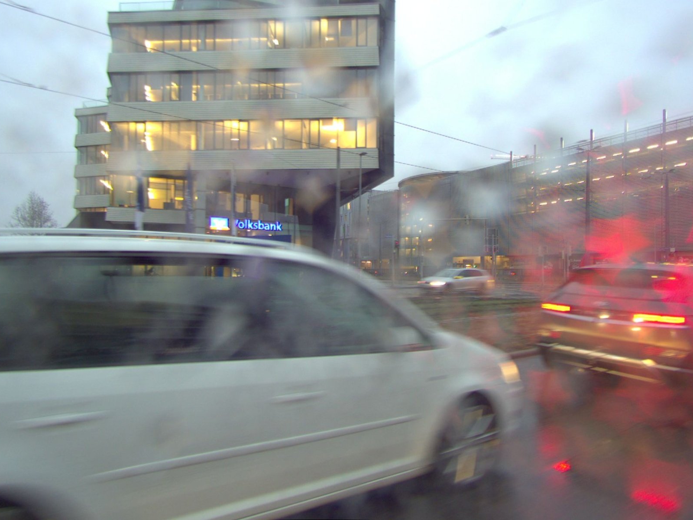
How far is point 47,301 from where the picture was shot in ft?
5.72

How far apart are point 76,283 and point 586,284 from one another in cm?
565

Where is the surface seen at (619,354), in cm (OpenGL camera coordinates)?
(317, -106, -516)

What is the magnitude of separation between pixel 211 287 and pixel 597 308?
4946 millimetres

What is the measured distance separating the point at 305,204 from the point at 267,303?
3995cm

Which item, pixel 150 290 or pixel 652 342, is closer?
pixel 150 290

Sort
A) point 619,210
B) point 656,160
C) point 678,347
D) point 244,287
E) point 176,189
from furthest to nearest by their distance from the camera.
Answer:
point 619,210, point 656,160, point 176,189, point 678,347, point 244,287

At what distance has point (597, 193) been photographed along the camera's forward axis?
76.0 m

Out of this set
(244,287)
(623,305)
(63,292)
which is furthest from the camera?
(623,305)

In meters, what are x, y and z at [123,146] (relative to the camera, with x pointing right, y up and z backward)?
(-1.08, 0.53, -2.00)

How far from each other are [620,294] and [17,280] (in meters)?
5.86

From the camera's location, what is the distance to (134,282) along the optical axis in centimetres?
195

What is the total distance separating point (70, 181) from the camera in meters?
1.91

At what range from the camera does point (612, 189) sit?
7387 cm

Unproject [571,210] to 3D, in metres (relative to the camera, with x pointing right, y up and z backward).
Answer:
(40.45, 8.66, -79.79)

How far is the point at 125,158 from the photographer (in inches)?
1252

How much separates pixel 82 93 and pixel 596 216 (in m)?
86.6

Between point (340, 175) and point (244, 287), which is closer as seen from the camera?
point (244, 287)

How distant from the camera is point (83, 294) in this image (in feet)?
6.01

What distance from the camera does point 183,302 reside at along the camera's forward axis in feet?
6.93

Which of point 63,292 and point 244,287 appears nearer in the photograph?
point 63,292

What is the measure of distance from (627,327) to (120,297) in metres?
5.42

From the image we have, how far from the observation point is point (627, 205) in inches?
2843
